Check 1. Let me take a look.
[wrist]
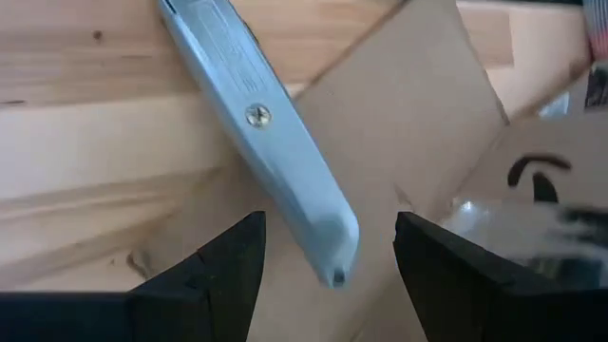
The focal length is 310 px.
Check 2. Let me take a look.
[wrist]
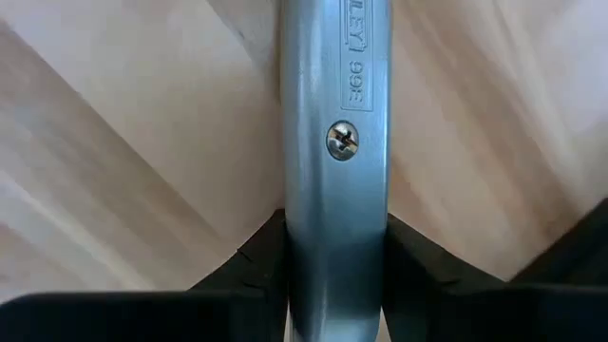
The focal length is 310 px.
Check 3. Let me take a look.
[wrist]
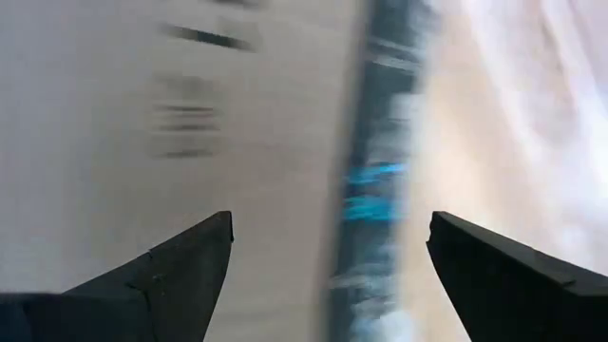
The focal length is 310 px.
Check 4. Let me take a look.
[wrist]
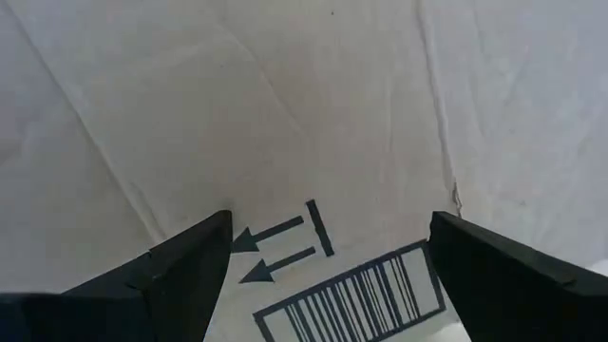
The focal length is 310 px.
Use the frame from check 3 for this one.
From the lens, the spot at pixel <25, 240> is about 5.5in away.
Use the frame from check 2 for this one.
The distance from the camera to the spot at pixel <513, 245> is 5.0in.
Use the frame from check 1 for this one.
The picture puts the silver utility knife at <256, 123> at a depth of 4.8in.
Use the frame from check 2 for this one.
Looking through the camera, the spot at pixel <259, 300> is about 2.0in away.
